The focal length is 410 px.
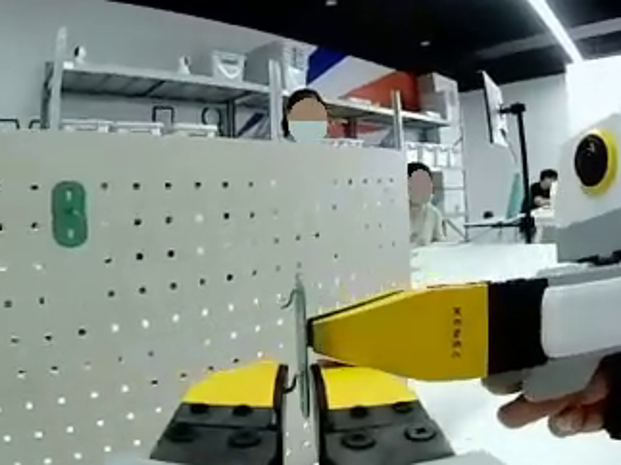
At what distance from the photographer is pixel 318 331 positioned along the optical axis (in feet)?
0.37

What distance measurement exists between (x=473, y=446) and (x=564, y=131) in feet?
18.55

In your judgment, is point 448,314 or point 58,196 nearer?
point 448,314

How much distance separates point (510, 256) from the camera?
1598mm

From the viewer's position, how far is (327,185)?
40.8cm

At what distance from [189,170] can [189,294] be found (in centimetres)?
9.8

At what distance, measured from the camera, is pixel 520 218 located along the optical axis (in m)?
2.07

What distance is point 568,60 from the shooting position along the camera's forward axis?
4501 mm

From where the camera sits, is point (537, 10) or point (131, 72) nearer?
point (131, 72)

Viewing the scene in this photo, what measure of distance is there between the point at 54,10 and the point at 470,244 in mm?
3028

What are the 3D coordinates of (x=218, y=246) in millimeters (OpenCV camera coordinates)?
(-74, 13, 325)

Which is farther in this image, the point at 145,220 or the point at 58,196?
the point at 145,220

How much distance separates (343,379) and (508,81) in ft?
20.37

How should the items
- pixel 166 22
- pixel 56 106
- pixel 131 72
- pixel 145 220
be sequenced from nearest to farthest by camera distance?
pixel 145 220 → pixel 56 106 → pixel 131 72 → pixel 166 22

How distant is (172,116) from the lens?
280.2 centimetres

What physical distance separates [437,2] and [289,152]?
3.68m

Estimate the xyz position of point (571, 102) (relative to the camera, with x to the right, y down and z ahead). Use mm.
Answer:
(3714, -1663, 4648)

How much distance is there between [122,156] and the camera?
0.864 ft

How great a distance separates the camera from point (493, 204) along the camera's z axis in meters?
4.87

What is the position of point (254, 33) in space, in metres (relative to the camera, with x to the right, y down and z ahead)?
(-0.491, -1.750, 3.271)

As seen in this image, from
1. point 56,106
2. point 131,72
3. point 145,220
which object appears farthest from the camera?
point 131,72

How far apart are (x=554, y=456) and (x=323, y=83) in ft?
12.91

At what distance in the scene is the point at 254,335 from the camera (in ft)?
1.17
